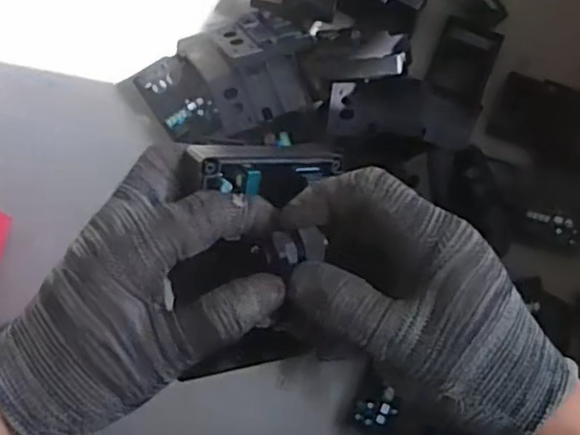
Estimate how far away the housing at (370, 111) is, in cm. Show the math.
Endpoints: (327, 107), (425, 108)
Real size ≈ 13.4 cm
Size in the image = √((425 - 327)² + (108 - 107)²) = 98 px
Focal length ≈ 630 px
Distance from the camera = focal length · real size / size in the image = 630 · 13.4 / 98 = 86.1 cm
